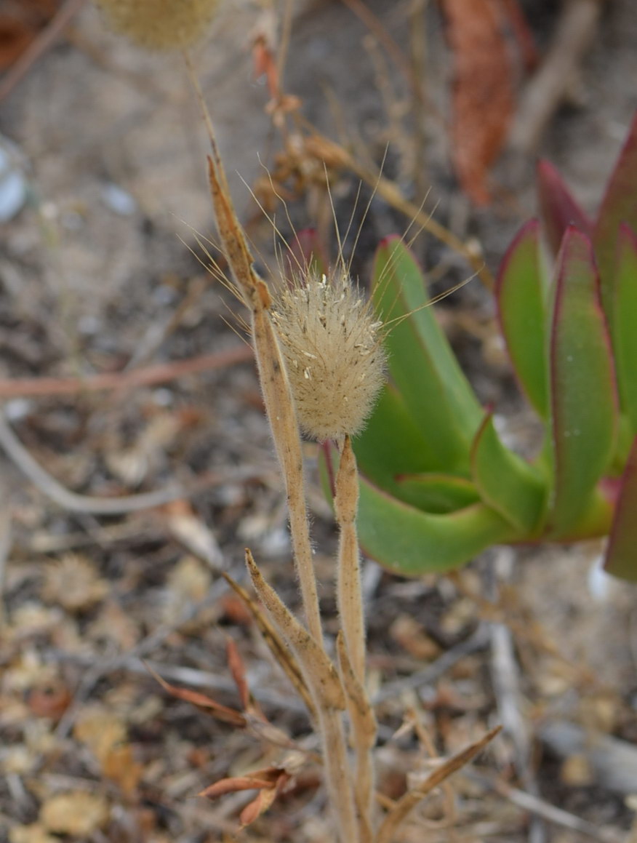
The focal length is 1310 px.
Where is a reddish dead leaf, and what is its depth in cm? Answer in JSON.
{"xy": [201, 702], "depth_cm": 18.4}
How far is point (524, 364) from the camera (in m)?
0.24
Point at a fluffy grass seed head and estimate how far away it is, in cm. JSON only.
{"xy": [329, 353], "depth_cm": 15.2}
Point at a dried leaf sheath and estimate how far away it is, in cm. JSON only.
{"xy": [269, 385], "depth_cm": 15.1}
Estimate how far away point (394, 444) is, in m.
0.23
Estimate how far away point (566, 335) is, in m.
0.20
